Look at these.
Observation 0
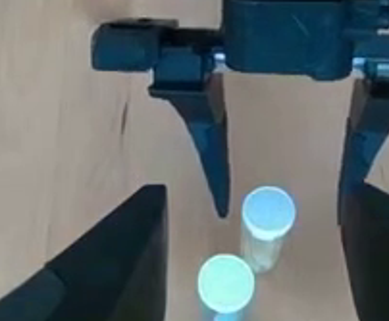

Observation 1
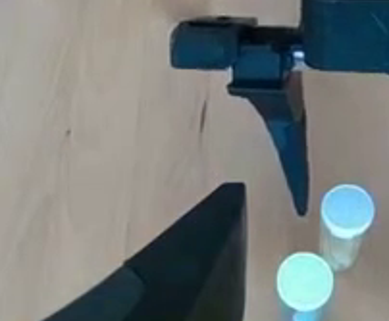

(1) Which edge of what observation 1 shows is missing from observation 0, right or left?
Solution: left
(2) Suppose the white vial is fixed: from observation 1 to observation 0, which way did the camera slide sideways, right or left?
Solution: right
